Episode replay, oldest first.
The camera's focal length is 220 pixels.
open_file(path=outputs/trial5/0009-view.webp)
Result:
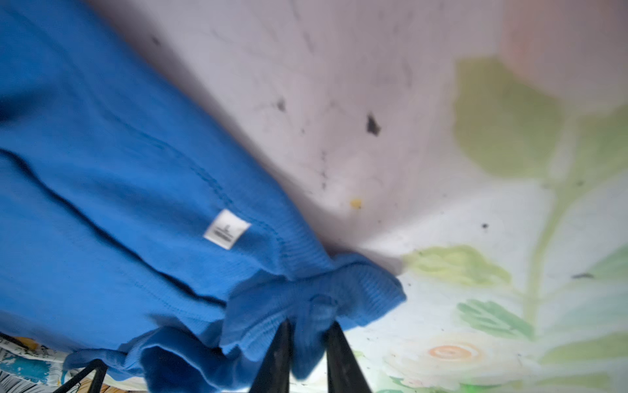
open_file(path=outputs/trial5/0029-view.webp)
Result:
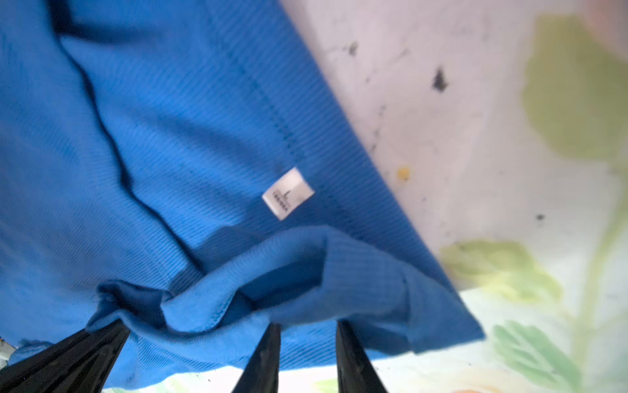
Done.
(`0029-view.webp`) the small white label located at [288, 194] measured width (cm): 1.2
